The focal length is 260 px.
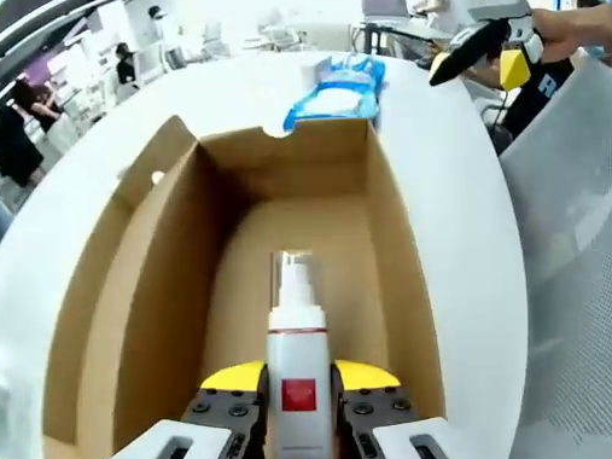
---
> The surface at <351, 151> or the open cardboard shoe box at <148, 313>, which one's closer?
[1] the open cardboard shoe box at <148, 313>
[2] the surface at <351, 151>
1
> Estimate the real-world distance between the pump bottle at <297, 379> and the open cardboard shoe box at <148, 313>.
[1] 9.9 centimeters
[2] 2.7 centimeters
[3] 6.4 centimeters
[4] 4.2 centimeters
1
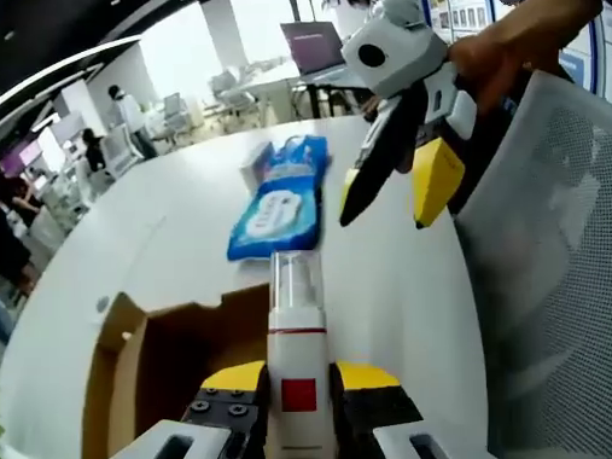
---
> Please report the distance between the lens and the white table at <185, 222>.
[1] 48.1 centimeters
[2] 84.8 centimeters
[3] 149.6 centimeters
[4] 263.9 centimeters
1
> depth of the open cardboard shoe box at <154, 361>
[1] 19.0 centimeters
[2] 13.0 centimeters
1
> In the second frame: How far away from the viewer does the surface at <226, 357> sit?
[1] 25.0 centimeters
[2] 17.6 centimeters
1
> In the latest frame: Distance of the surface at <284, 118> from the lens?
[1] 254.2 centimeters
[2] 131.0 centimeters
1
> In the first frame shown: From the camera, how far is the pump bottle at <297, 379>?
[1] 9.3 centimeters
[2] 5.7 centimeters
1
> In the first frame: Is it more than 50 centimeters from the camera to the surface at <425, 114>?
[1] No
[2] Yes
1
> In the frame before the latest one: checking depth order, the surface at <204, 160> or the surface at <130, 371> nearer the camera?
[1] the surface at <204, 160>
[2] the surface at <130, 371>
2
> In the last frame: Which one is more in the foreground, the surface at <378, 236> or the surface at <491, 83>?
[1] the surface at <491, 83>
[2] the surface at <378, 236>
1
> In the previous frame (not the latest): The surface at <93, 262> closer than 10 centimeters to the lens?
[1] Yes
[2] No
2
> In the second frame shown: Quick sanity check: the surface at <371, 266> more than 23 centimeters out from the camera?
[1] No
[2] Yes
2
